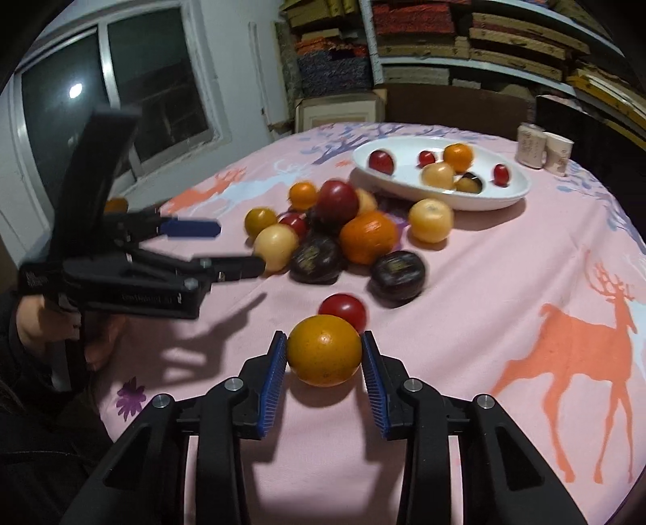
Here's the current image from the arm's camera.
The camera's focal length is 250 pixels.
Query: Not the length, the width: how wide is the dark fruit at (398,276)? Report lengths in mm.
Result: 38 mm
Query: Compare the dark fruit at (398,276) with the white oval dish: which one is closer to the camera?
Result: The dark fruit
Query: How far apart, point to point, are the dark fruit at (398,276) and the white oval dish at (404,183)? Report lengths in mm.
Result: 114 mm
